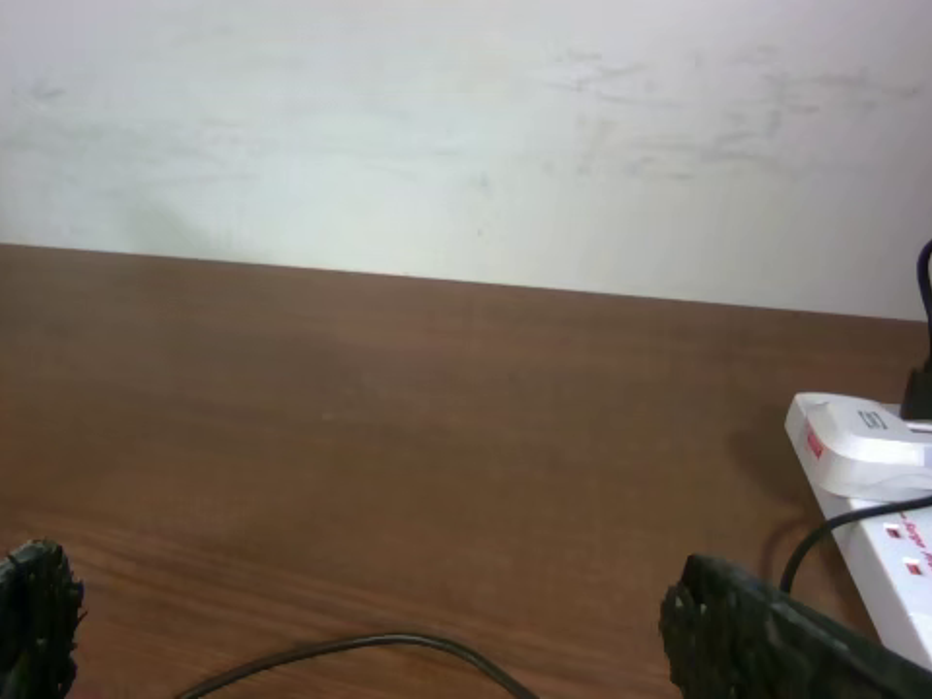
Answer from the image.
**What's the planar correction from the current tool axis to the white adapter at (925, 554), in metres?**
0.246 right, then 0.131 down

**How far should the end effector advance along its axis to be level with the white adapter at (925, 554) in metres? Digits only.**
0.148

